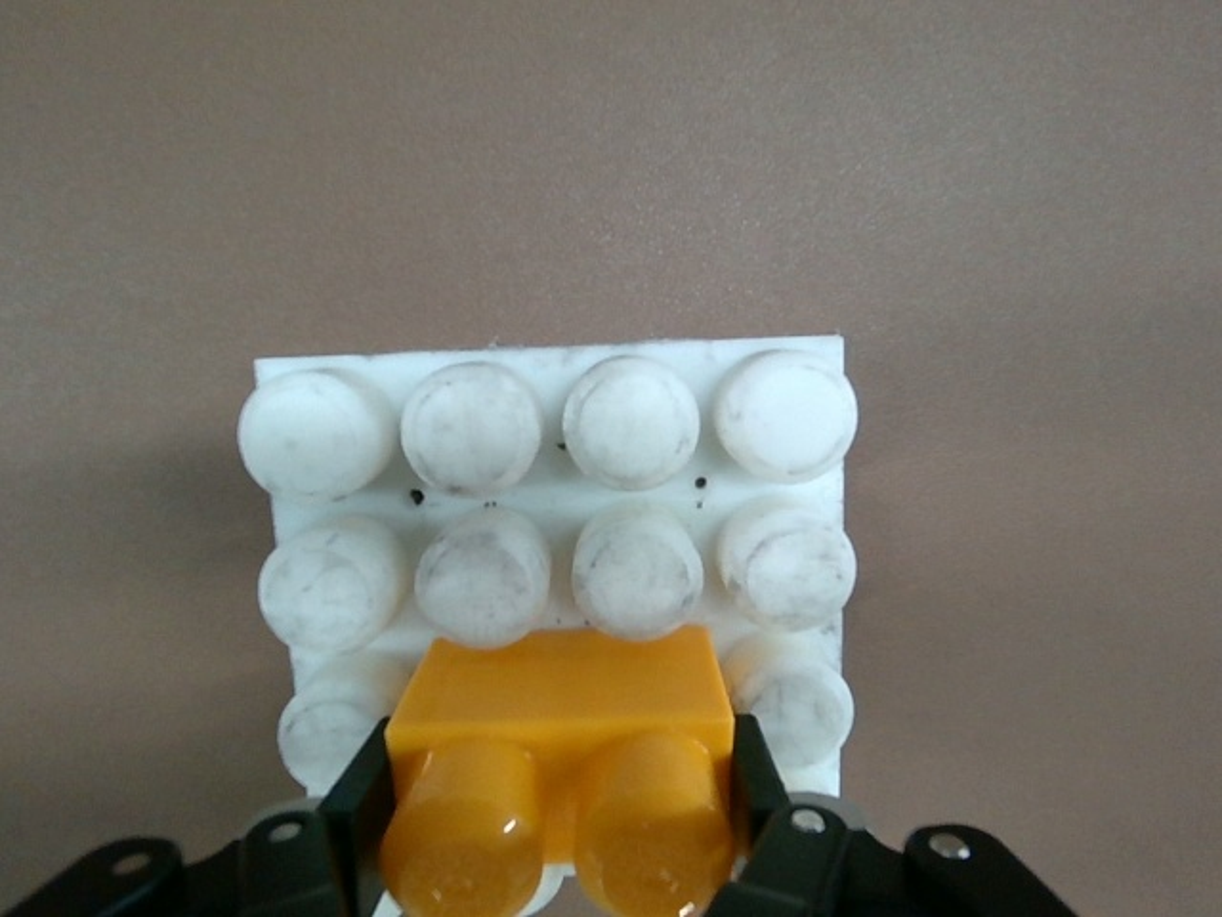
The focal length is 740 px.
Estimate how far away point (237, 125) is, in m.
0.152
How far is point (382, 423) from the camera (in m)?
0.139
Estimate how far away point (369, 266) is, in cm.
15.8
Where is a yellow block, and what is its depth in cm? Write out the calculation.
Pixel: (562, 746)
Edges: (394, 771), (728, 771)
Apparent size = 728 - 394 = 334 px
Physical size ≈ 5.8 cm
Distance = focal length · physical size / apparent size = 740 · 5.8 / 334 = 12.9 cm
